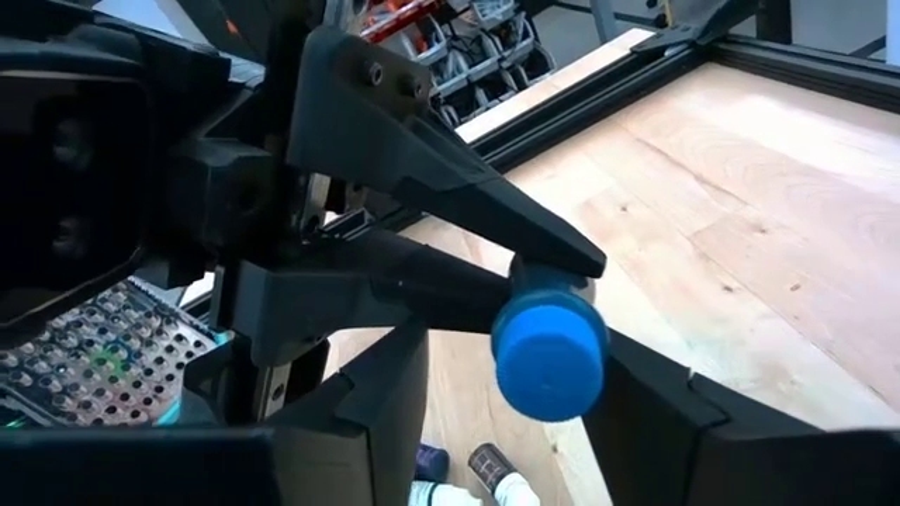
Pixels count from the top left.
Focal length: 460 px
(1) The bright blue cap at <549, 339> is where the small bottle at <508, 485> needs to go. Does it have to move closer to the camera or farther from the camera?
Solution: Closer.
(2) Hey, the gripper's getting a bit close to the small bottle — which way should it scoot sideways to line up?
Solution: Right.
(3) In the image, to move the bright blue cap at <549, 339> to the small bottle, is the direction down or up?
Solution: Down.
